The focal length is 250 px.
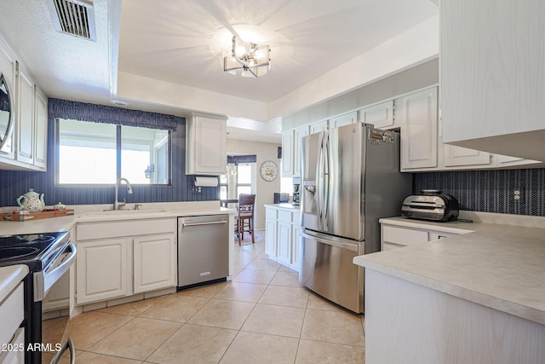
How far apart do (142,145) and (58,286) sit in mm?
2247

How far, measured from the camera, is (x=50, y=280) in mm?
1132

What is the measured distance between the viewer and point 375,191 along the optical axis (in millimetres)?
2391

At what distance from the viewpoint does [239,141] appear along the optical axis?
6.33m

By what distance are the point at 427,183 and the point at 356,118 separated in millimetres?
1055

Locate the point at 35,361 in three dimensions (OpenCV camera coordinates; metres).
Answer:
(-0.93, 0.70, 0.99)

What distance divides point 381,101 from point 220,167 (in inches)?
82.8

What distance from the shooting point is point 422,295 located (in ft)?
2.62

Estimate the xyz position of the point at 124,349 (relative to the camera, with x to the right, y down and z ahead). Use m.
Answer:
(-1.07, 1.20, 1.82)

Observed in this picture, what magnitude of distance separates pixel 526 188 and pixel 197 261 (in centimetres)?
313

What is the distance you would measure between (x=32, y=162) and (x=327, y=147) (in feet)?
8.60

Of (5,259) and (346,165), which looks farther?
(346,165)

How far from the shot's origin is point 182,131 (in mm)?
3410

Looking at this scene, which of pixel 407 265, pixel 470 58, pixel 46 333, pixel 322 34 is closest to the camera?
pixel 470 58

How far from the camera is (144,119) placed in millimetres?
3143

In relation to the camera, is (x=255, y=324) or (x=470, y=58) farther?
(x=255, y=324)

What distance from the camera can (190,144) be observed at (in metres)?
3.29

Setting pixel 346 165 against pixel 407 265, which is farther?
pixel 346 165

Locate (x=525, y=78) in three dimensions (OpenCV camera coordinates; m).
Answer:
(0.53, -0.22, 0.53)

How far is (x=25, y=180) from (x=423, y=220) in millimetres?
3857

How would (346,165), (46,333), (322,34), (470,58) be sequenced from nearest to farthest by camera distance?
1. (470,58)
2. (46,333)
3. (322,34)
4. (346,165)

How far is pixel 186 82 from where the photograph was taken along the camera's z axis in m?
2.95

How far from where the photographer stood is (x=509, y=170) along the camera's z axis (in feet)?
6.98
